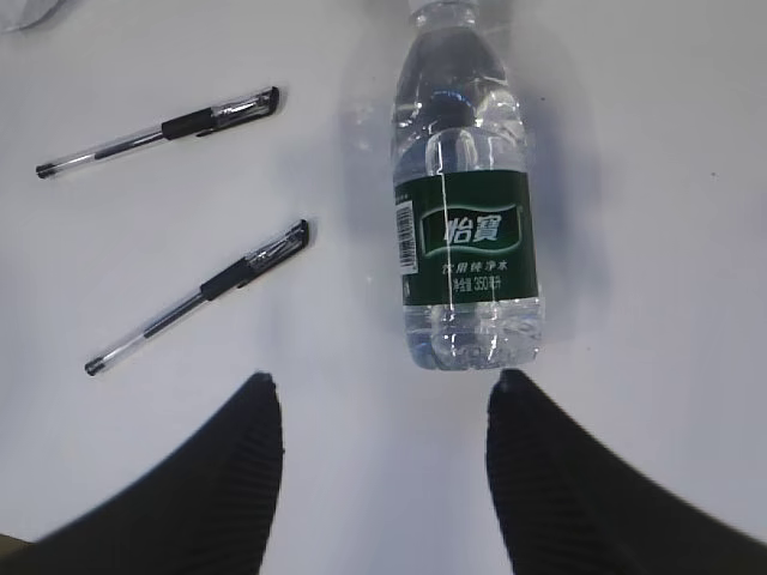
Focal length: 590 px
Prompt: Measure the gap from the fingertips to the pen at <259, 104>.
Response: Roughly 22.9 cm.

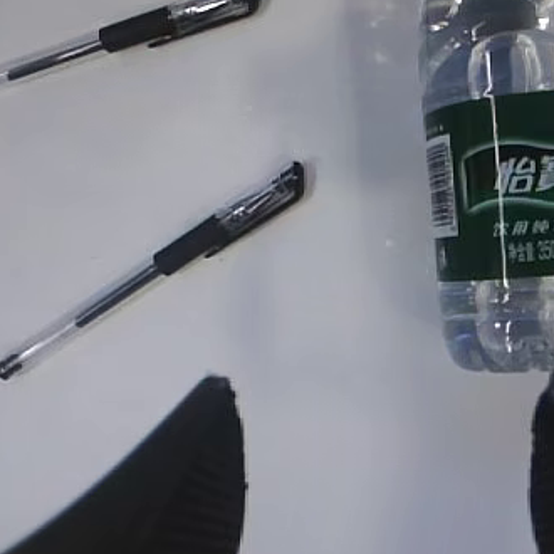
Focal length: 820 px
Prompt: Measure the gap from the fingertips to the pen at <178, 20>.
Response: Roughly 23.6 cm.

